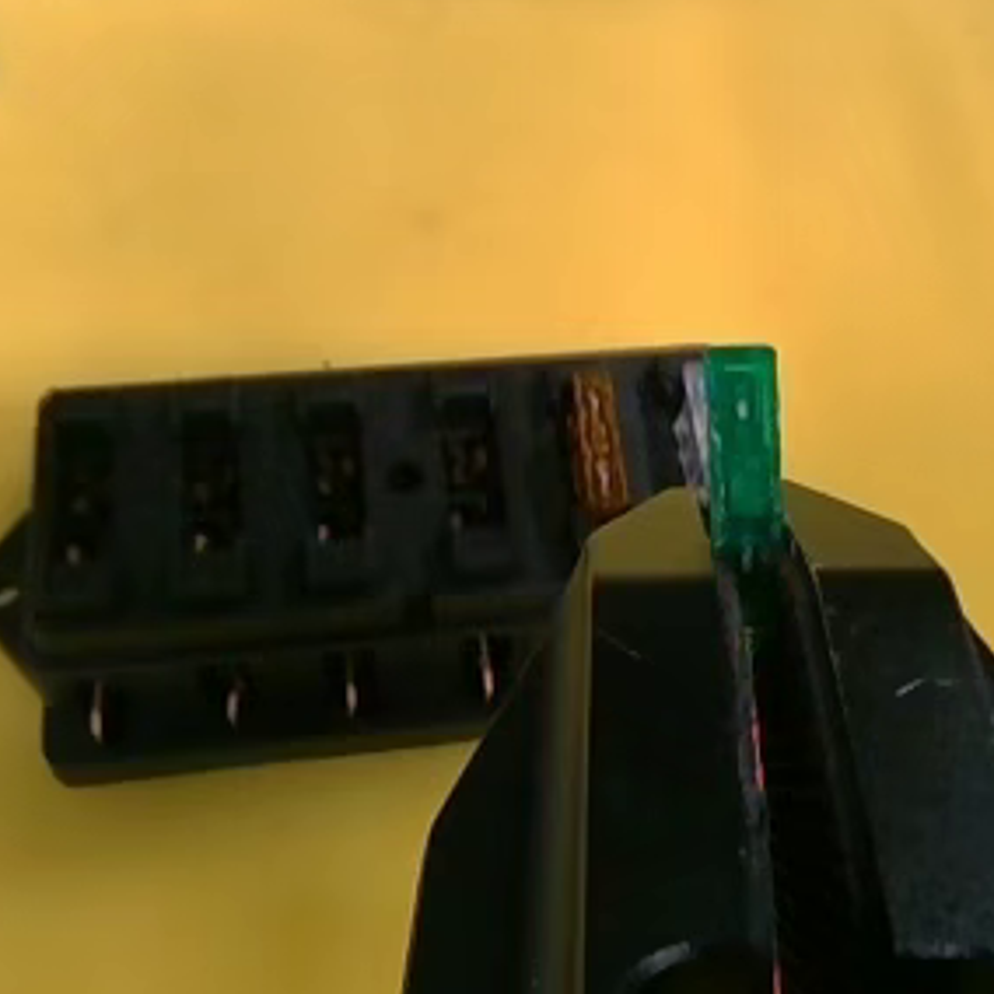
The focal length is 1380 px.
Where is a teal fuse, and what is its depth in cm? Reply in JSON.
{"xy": [743, 372], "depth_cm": 8.1}
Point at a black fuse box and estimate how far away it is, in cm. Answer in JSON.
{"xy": [285, 565], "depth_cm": 15.7}
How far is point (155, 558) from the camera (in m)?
0.155
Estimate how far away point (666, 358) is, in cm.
17.6
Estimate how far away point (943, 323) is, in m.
0.228
